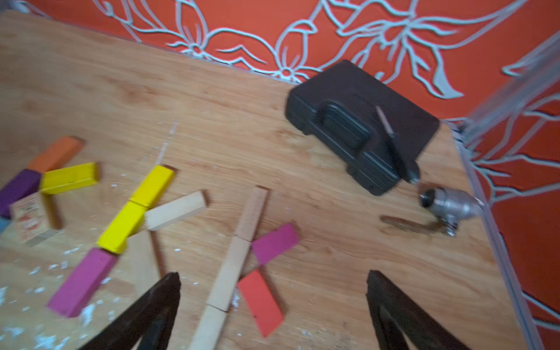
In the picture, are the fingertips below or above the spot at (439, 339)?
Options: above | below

above

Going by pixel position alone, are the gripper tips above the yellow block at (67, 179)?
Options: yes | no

no

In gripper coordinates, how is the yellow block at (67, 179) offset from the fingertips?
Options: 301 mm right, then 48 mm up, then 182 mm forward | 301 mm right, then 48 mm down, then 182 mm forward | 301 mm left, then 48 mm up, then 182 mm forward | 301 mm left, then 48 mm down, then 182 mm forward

301 mm left, then 48 mm down, then 182 mm forward

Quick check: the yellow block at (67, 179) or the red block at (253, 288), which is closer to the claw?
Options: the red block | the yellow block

the red block

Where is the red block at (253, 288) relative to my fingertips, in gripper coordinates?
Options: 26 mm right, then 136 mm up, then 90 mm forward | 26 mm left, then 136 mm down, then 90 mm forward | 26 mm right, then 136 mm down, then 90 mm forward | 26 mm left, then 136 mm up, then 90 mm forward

26 mm left, then 136 mm down, then 90 mm forward

